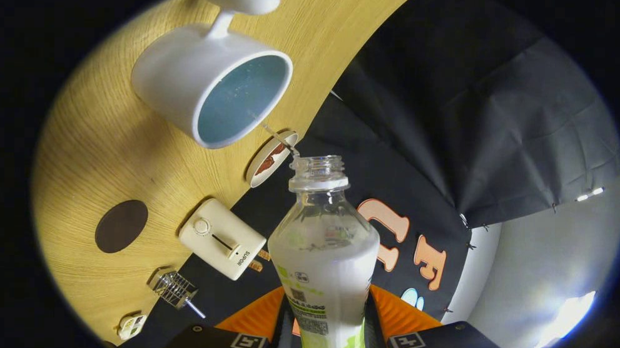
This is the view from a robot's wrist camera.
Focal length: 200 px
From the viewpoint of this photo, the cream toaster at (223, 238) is thirty-four centimetres away.
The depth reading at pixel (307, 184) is nine centimetres.
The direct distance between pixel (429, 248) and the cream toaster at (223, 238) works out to ninety-eight centimetres.
